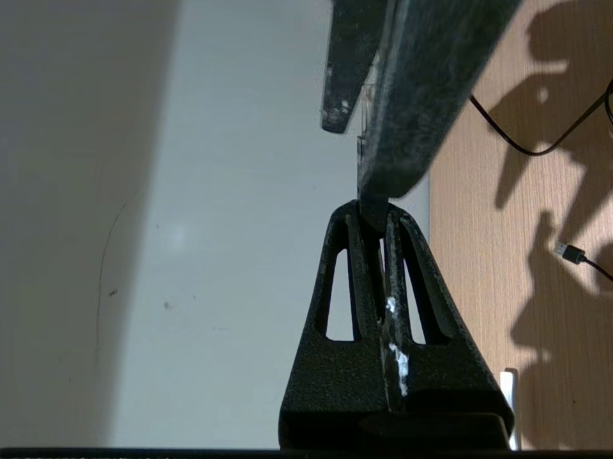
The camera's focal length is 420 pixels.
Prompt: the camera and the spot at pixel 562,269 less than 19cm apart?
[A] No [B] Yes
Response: A

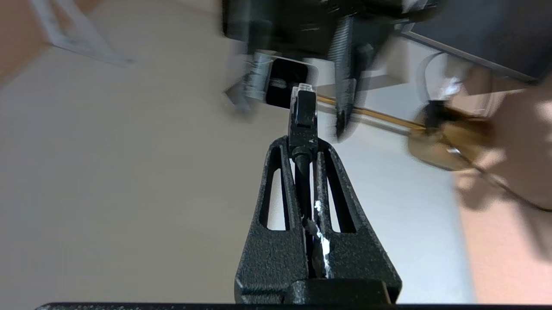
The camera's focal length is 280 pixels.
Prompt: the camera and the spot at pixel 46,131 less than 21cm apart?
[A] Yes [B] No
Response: B

